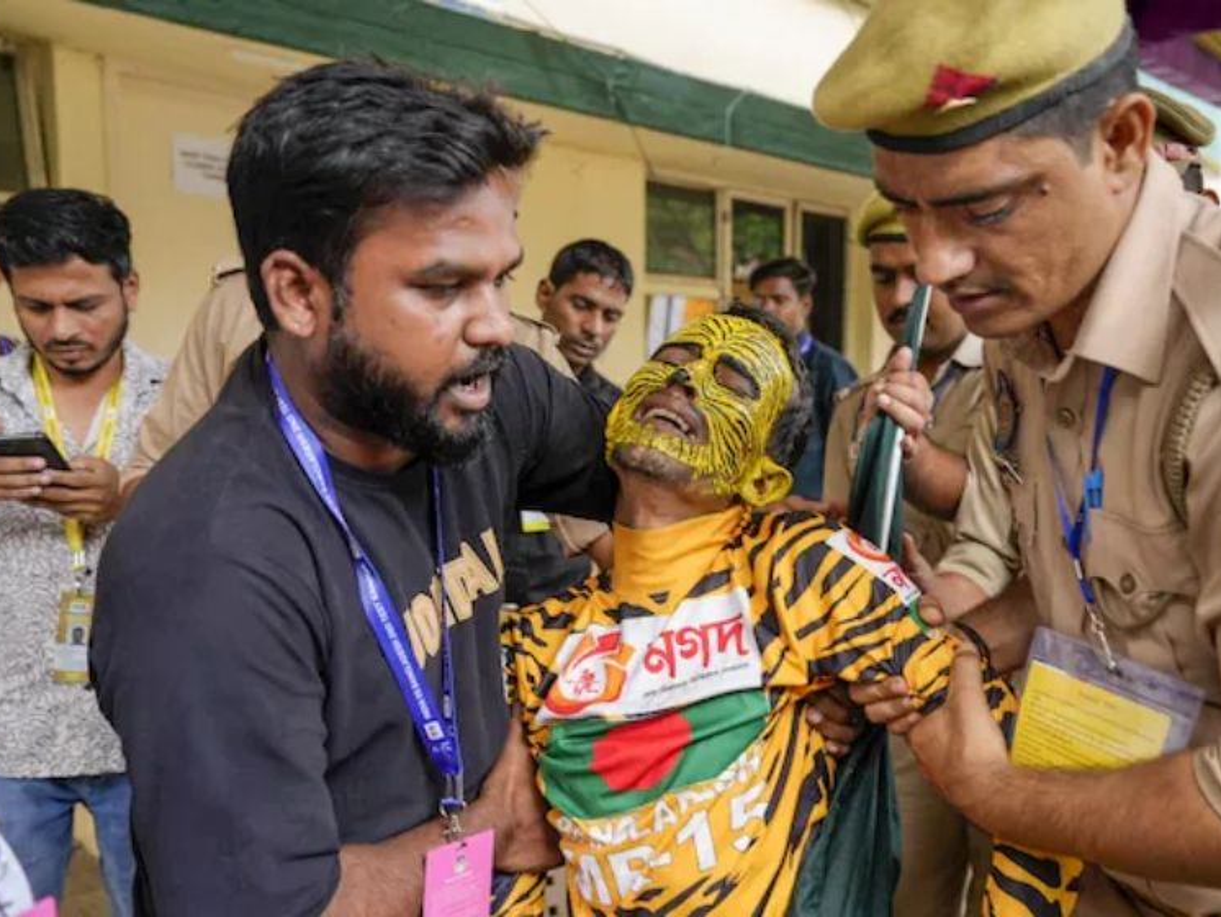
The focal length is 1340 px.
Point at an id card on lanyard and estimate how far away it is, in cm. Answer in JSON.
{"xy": [1087, 675], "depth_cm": 119.9}
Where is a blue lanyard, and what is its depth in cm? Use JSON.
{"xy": [383, 608], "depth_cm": 116.8}
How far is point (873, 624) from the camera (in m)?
1.30
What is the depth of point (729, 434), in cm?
140.3
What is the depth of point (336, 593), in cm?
113.0
